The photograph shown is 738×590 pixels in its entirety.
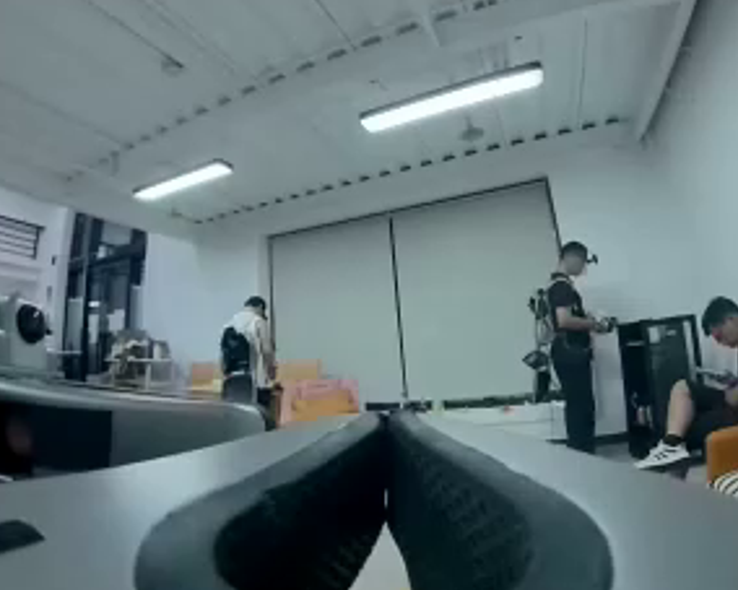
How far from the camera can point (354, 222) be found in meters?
4.702

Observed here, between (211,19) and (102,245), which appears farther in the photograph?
(102,245)

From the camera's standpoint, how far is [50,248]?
598.2 cm

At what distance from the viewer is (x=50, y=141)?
298.4 centimetres

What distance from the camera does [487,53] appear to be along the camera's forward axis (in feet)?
7.471

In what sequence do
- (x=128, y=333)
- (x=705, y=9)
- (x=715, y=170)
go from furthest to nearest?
(x=128, y=333), (x=715, y=170), (x=705, y=9)

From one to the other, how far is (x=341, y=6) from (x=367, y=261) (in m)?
2.989

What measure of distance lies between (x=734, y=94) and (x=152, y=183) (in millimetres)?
4600

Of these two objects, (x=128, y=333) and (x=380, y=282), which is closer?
(x=380, y=282)

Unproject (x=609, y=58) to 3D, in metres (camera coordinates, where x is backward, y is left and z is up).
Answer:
(-2.291, -1.803, 1.710)

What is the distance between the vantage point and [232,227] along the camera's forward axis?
520.6cm

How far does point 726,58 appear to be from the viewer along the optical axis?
149.4 cm

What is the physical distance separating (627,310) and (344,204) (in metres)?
3.243

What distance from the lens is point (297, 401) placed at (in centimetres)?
341.0

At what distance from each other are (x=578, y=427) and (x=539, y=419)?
768mm

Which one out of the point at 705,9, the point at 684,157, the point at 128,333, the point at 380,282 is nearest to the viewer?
the point at 705,9

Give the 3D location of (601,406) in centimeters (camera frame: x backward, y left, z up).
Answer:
(-324.4, -206.4, -106.8)

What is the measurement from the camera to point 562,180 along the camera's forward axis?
353.8 centimetres

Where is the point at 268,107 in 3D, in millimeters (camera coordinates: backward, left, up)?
(-2547, 729, 1306)

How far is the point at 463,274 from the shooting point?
4.119 meters

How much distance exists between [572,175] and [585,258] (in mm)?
1090

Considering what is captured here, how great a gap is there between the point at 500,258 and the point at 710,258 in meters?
1.990

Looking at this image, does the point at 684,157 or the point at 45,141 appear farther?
the point at 45,141
